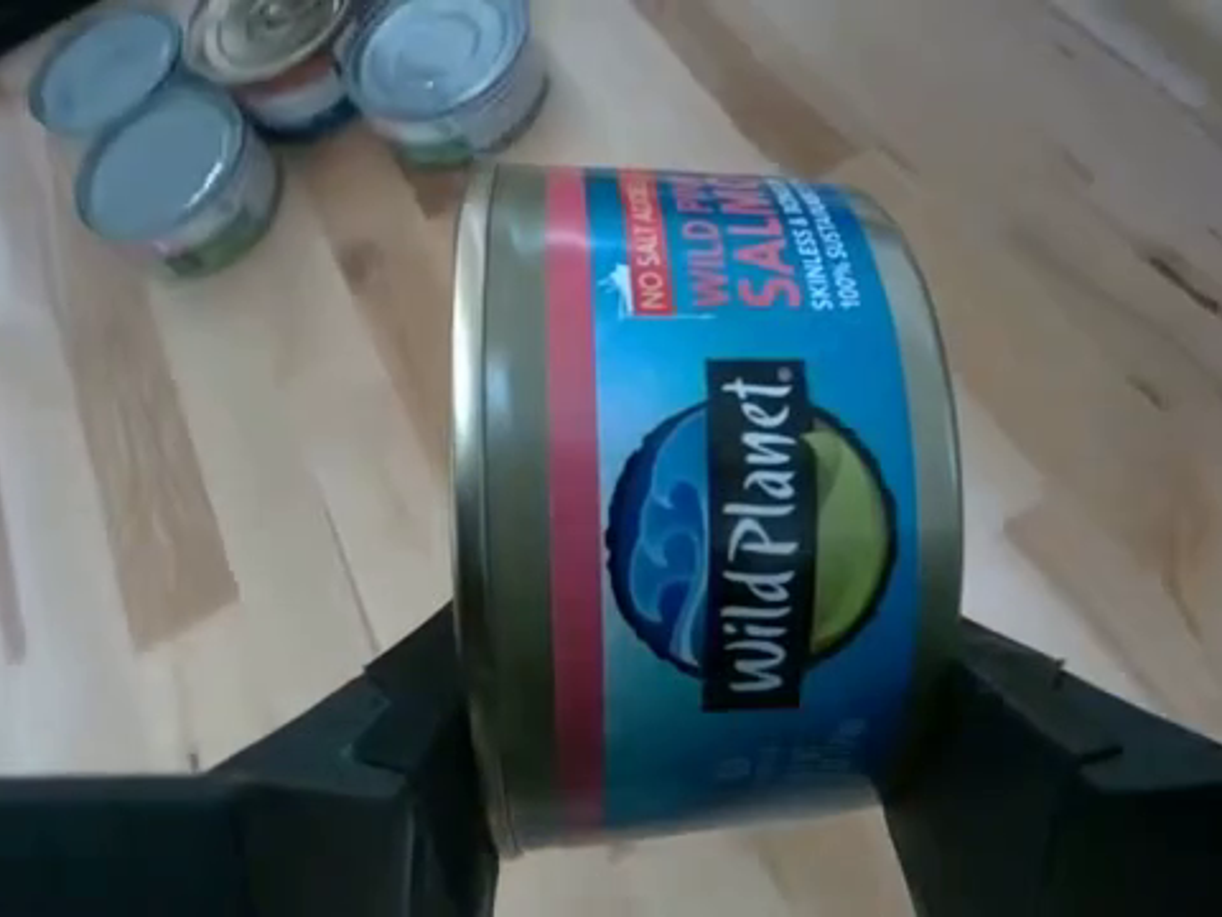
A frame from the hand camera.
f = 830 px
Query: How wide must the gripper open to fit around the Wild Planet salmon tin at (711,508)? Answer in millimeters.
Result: 46
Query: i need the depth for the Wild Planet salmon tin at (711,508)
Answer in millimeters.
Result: 72
